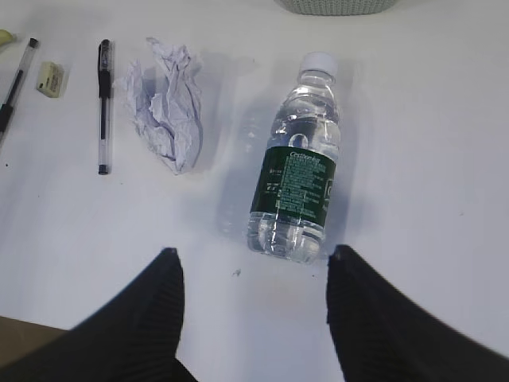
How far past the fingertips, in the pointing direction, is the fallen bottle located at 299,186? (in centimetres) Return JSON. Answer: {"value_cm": 16.2}
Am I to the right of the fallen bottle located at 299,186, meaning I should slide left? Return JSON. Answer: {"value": false}
